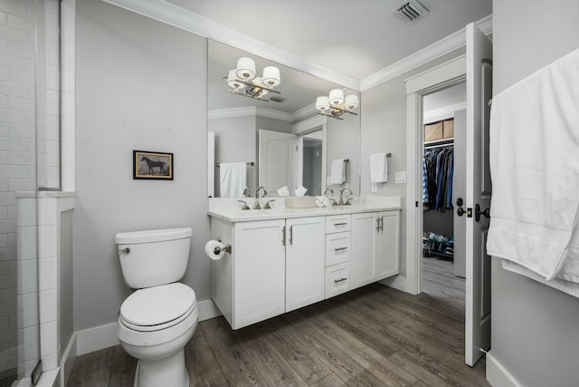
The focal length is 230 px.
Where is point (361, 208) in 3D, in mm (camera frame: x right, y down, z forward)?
(738, 149, 2373)

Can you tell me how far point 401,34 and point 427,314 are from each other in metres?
2.44

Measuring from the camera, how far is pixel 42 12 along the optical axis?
1.34 metres

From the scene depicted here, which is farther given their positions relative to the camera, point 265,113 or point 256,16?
point 265,113

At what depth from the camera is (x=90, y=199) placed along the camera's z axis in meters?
1.50

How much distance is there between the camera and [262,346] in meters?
1.55

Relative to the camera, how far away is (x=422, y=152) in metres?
2.36

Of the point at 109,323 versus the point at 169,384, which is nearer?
the point at 169,384

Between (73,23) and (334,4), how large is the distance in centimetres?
174

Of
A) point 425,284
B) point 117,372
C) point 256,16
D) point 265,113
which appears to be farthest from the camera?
point 425,284

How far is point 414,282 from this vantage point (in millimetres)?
2361

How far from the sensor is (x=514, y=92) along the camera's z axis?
39.6 inches

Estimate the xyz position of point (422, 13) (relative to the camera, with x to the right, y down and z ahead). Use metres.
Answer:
(1.03, -1.40, 1.79)

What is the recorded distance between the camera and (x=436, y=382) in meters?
1.24

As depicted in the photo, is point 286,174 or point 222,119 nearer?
point 222,119

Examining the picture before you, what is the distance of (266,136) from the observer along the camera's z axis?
2.22 meters

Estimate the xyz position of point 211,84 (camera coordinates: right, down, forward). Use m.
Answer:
(-0.64, -0.89, 1.90)

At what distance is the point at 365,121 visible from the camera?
2.85 meters

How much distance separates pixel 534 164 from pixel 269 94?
1.92 m

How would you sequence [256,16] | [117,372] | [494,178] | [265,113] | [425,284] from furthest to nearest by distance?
[425,284], [265,113], [256,16], [117,372], [494,178]

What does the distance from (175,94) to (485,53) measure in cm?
208

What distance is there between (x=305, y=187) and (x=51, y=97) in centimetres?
203

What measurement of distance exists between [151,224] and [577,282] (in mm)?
2131
